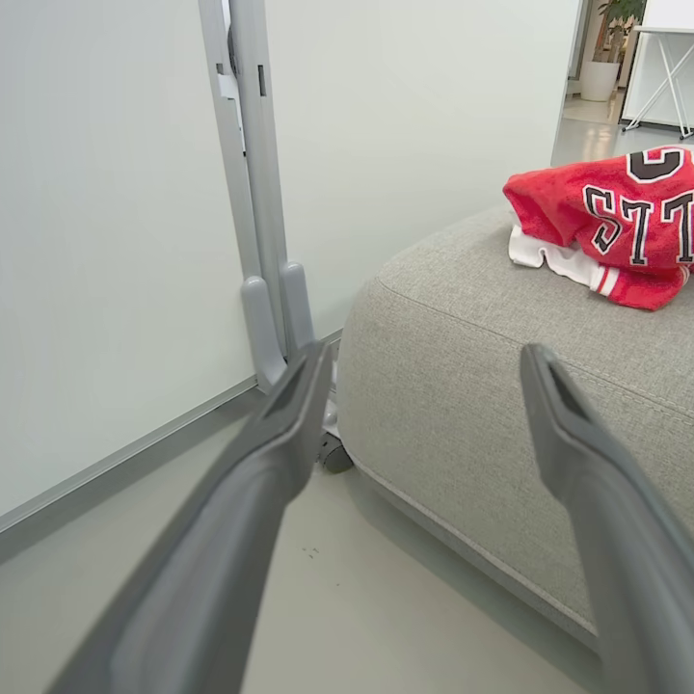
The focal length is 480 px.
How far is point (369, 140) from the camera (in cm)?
71.5
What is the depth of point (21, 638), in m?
0.443
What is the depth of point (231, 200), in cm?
57.5
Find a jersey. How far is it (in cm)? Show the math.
Position in the image: (636, 205)
Endpoints: (608, 159), (672, 298)
Span in the image = √((672 − 608)² + (298 − 159)²) = 153 px
True span ≈ 11.8 cm
Depth = focal length × true span ÷ span in the image = 480 × 11.8 ÷ 153 = 37.0 cm
